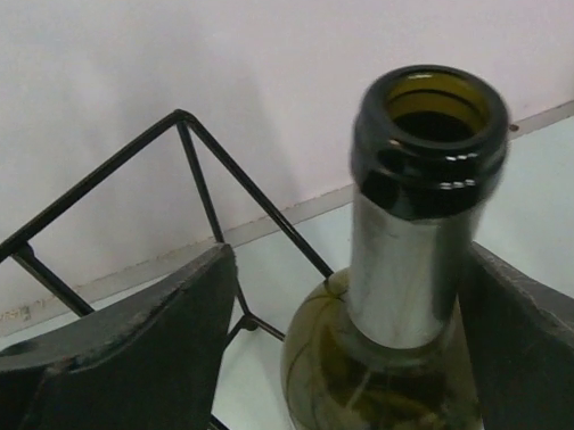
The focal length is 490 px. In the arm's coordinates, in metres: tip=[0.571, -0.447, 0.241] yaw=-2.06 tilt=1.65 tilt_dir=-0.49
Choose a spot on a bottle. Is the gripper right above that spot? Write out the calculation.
Bottle: pixel (376, 371)
Spot straight below the gripper: (339, 282)
Gap right in the image ~ 0.011 m
Gap up in the image ~ -0.033 m
Image right, in the arm's axes = (cos(yaw), sin(yaw)) = (cos(-2.06), sin(-2.06)) = (-0.470, -0.883)
Image up, in the arm's axes = (-sin(yaw), cos(yaw)) = (0.883, -0.470)
Move = gap right * image right + gap up * image up = 0.011 * (-0.470, -0.883) + (-0.033) * (0.883, -0.470) = (-0.034, 0.006) m
Goal = tip + move = (0.571, -0.447) + (-0.034, 0.006) = (0.537, -0.441) m
Distance to move = sqrt((-0.034)**2 + 0.006**2) = 0.035 m
Lined up (within 0.02 m)? 0.035 >= 0.02, so no
